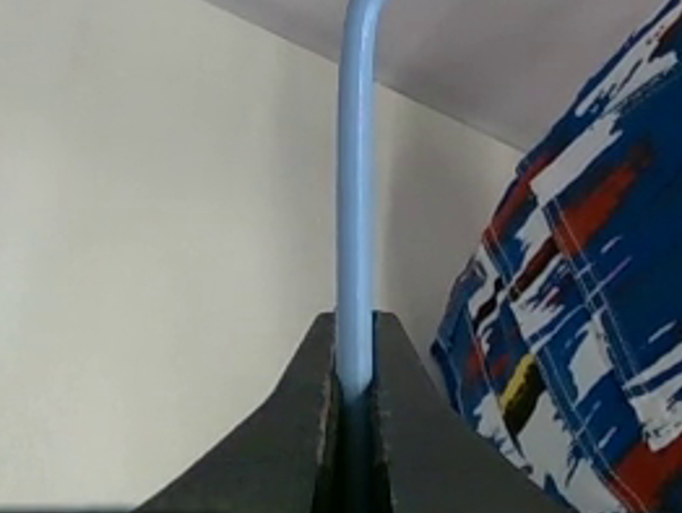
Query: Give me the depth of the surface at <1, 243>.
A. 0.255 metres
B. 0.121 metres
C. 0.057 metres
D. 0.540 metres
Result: D.
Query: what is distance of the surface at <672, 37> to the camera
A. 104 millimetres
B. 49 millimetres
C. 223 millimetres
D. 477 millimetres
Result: D.
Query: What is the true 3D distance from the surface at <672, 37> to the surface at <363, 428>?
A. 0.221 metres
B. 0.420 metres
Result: B.
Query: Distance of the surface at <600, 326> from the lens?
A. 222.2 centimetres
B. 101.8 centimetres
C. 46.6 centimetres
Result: C.
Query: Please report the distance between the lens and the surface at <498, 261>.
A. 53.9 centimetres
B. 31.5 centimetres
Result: A.
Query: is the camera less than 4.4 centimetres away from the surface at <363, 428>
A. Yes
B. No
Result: B.
